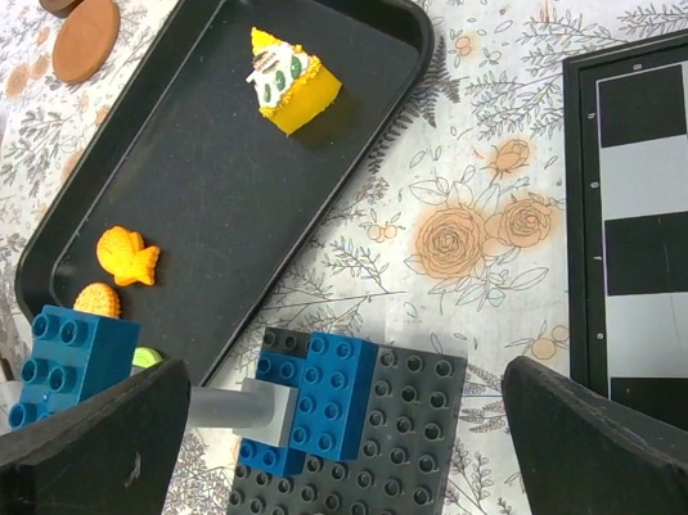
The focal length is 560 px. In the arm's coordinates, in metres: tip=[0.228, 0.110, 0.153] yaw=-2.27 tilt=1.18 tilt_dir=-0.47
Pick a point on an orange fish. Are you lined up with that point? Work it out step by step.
Orange fish: at (129, 262)
Going straight down, the gripper lands at: (497, 401)
Offset right in the picture ≈ -0.261 m
Offset up in the picture ≈ 0.111 m
Picture right, in the arm's axes = (cos(yaw), sin(yaw)) = (cos(-2.27), sin(-2.27)) = (-0.644, -0.765)
Picture up, in the arm's axes = (-sin(yaw), cos(yaw)) = (0.765, -0.644)
Move = offset right * picture right + offset up * picture up = -0.261 * (-0.644, -0.765) + 0.111 * (0.765, -0.644) = (0.253, 0.128) m
New position = tip + move = (0.228, 0.110) + (0.253, 0.128) = (0.481, 0.238) m
Distance to move = sqrt(0.253^2 + 0.128^2) = 0.284 m
Lined up (within 0.02 m)? 0.284 >= 0.02, so no
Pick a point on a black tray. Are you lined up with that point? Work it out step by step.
Black tray: at (193, 174)
Going straight down, the gripper lands at: (497, 401)
Offset right in the picture ≈ -0.216 m
Offset up in the picture ≈ 0.178 m
Picture right, in the arm's axes = (cos(yaw), sin(yaw)) = (cos(-2.27), sin(-2.27)) = (-0.644, -0.765)
Picture up, in the arm's axes = (-sin(yaw), cos(yaw)) = (0.765, -0.644)
Move = offset right * picture right + offset up * picture up = -0.216 * (-0.644, -0.765) + 0.178 * (0.765, -0.644) = (0.275, 0.051) m
New position = tip + move = (0.228, 0.110) + (0.275, 0.051) = (0.503, 0.161) m
Distance to move = sqrt(0.275^2 + 0.051^2) = 0.280 m
Lined up (within 0.02 m)? 0.280 >= 0.02, so no
